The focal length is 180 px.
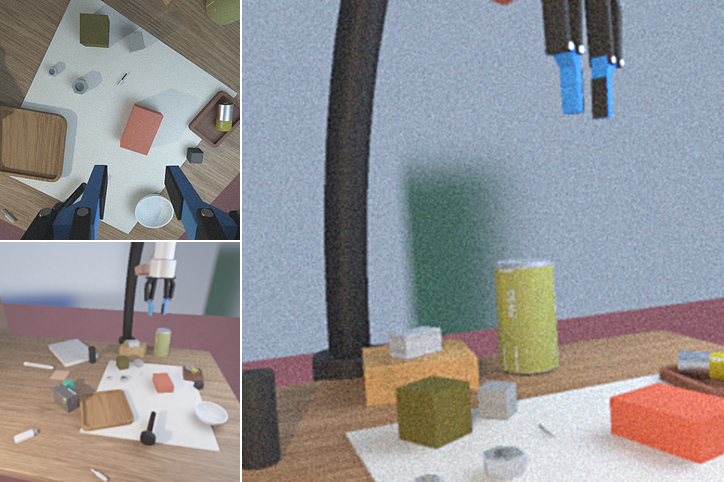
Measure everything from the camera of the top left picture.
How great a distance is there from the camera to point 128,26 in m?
0.318

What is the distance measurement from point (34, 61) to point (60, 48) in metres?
0.056

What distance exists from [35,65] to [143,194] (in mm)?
345

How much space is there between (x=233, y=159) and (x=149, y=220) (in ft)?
0.743

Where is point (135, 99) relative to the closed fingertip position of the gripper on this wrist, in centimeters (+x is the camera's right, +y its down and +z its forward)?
(2.0, -7.4, 23.4)

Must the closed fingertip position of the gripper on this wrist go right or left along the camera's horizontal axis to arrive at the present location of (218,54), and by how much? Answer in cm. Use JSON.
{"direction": "right", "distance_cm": 16.9}

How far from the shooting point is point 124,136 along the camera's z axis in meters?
0.342

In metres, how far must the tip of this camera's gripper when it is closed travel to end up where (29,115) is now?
0.310

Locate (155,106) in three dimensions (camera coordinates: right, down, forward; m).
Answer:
(0.069, -0.026, 0.355)

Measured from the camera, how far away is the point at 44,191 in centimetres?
41.1

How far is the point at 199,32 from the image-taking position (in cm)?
32.0

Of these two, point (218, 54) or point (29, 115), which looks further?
point (29, 115)

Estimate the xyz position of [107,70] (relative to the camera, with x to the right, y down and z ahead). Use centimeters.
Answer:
(-2.2, -9.1, 33.9)

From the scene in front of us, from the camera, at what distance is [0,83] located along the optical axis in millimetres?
351

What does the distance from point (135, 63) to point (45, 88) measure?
17.7cm

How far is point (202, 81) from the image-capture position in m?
0.341

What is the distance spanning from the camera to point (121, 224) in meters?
0.433

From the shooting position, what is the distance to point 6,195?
0.419 meters

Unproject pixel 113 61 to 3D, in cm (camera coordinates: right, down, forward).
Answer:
(-1.1, -10.7, 33.4)

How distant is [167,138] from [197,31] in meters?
0.205

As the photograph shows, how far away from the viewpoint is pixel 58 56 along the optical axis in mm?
334

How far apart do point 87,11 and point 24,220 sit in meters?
0.471
